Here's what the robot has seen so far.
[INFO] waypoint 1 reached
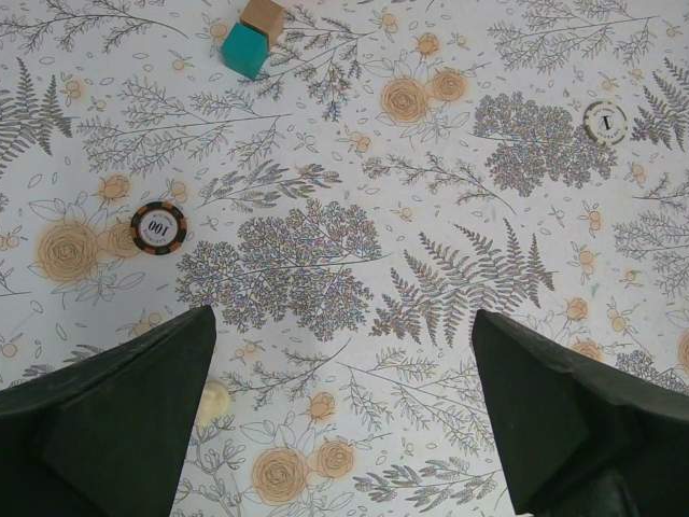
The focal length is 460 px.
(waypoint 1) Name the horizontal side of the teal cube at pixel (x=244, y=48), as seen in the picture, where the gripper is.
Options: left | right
right
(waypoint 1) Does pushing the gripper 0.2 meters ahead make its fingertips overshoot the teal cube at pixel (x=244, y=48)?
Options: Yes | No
No
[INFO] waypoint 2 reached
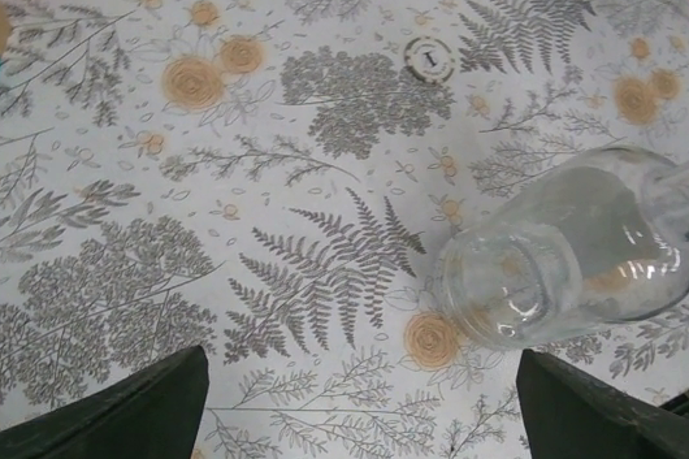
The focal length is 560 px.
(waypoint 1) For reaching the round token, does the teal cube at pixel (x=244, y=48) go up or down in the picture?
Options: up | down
down
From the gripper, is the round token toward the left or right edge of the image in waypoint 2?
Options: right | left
right
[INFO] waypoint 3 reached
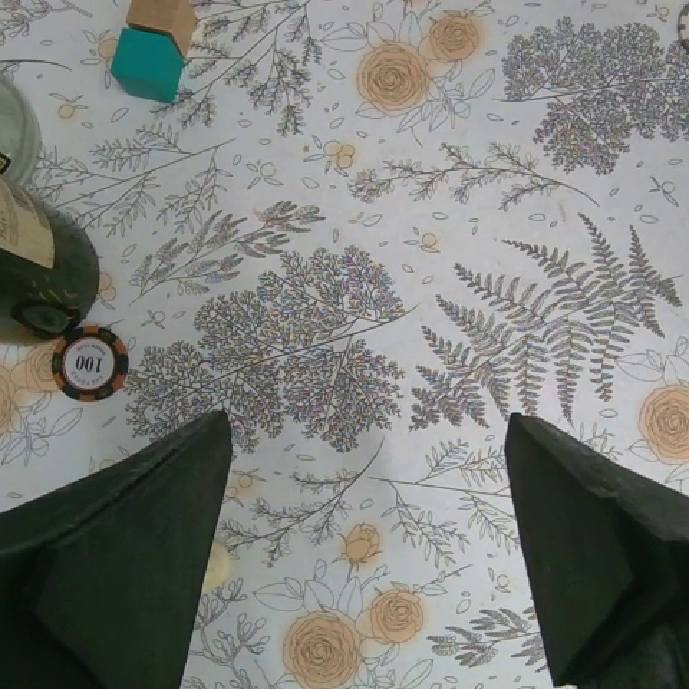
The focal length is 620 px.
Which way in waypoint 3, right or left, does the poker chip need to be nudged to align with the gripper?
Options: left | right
right
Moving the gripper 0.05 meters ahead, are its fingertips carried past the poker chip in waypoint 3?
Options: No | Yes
No
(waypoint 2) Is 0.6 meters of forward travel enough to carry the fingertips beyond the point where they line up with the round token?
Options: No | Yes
Yes
